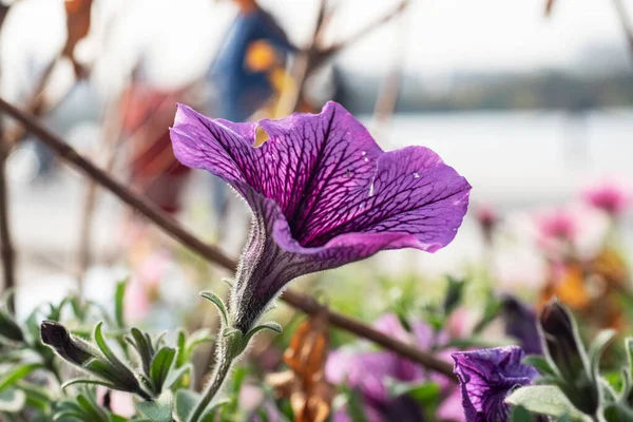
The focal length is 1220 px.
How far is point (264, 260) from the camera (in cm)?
28.9
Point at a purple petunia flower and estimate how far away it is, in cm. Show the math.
Pixel: (319, 195)
Opposite edges: (175, 155), (464, 210)
Size in the image = sqrt((464 - 175)**2 + (210 - 155)**2) = 294 px
Actual size ~ 7.1 cm
Distance = focal length * actual size / size in the image = 1220 * 7.1 / 294 = 29.5 cm
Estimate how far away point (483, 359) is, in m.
0.29
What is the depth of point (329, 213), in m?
0.30
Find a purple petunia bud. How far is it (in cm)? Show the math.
Pixel: (569, 357)
Opposite edges: (549, 303), (591, 414)
Size in the image = sqrt((591 - 549)**2 + (414 - 303)**2) = 119 px
Actual size ~ 2.7 cm
Distance = focal length * actual size / size in the image = 1220 * 2.7 / 119 = 27.7 cm
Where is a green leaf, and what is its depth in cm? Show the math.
Pixel: (542, 400)
Opposite edges: (510, 395), (581, 415)
Size in the image = sqrt((581 - 510)**2 + (415 - 395)**2) = 74 px
Actual size ~ 1.7 cm
Distance = focal length * actual size / size in the image = 1220 * 1.7 / 74 = 28.0 cm
